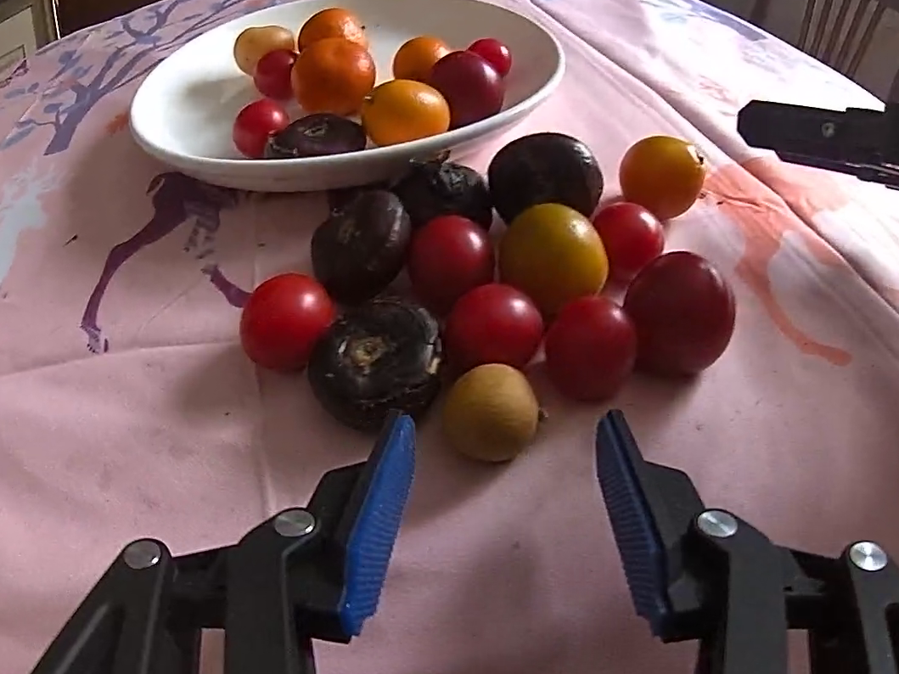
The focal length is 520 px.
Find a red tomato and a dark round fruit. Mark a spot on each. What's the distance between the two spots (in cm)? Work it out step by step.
Red tomato: at (287, 314), depth ≈ 15.2 cm
Dark round fruit: at (376, 364), depth ≈ 14.5 cm
Offset in the image plane ≈ 3.3 cm
Depth offset = 15.2 - 14.5 = 0.7 cm
Distance = √(offset in the image plane² + depth offset²) = √(3.3² + 0.7²) = 3.4 cm
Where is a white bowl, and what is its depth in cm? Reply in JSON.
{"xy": [193, 96], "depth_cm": 27.3}
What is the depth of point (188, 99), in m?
0.269
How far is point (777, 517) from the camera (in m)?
0.125
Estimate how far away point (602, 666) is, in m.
0.100
